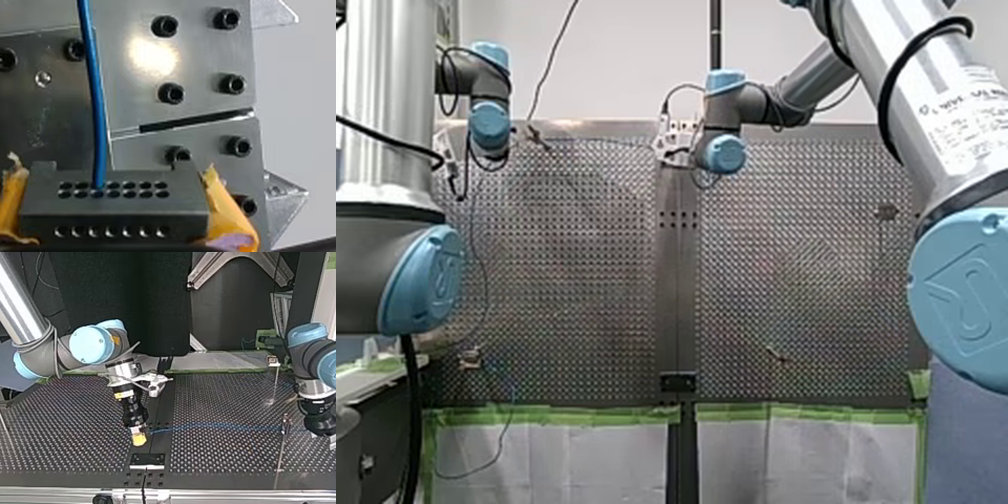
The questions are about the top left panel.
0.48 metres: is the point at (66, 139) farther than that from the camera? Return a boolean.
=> false
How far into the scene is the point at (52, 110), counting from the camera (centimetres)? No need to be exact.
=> around 22 centimetres
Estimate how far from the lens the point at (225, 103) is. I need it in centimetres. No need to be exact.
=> around 25 centimetres
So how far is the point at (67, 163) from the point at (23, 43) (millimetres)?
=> around 55 millimetres
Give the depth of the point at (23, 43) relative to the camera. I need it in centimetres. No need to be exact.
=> around 21 centimetres
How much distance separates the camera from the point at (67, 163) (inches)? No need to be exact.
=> around 9 inches
